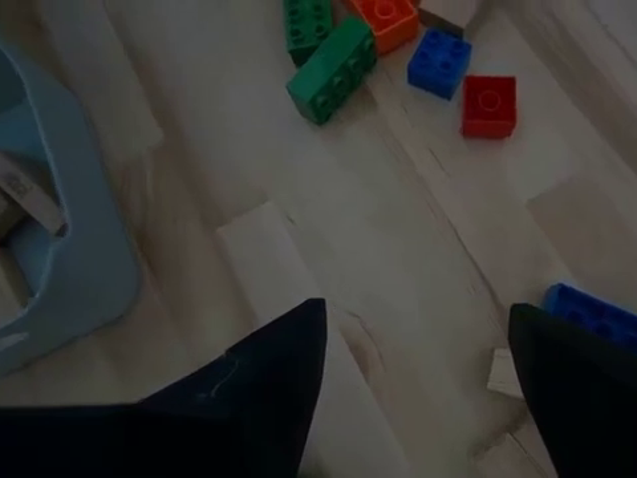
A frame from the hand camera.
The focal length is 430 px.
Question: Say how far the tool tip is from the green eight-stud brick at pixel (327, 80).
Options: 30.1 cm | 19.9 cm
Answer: 19.9 cm

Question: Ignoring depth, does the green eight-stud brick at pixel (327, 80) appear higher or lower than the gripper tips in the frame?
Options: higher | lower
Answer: higher

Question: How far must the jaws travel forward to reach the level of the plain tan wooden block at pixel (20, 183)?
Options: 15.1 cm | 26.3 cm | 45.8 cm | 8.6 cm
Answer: 15.1 cm

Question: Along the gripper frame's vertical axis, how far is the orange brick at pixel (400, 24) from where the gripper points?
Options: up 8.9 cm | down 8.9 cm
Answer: up 8.9 cm

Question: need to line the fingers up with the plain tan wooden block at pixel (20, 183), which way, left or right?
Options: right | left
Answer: left

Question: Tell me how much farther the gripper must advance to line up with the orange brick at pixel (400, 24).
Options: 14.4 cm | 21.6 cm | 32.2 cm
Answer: 21.6 cm

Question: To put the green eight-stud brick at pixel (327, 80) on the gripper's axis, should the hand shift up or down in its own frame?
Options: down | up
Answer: up

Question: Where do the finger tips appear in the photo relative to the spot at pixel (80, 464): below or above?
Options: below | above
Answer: above

